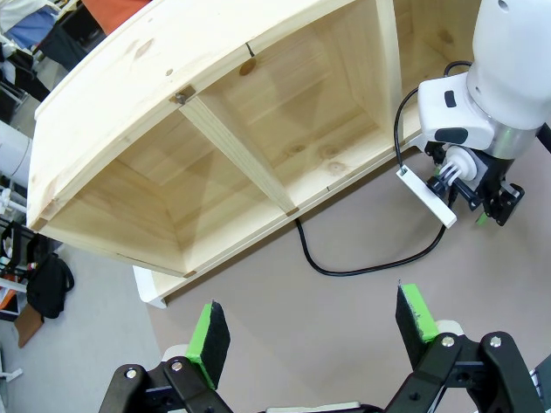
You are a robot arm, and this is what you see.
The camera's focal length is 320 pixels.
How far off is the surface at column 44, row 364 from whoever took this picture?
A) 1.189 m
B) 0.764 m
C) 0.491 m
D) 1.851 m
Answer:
D)
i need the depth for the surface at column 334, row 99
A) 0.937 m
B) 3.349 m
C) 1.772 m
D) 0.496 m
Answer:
D)
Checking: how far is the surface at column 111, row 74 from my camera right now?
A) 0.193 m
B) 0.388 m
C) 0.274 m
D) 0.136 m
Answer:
C)
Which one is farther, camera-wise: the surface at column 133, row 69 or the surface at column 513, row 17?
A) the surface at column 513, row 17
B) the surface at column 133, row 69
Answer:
B)
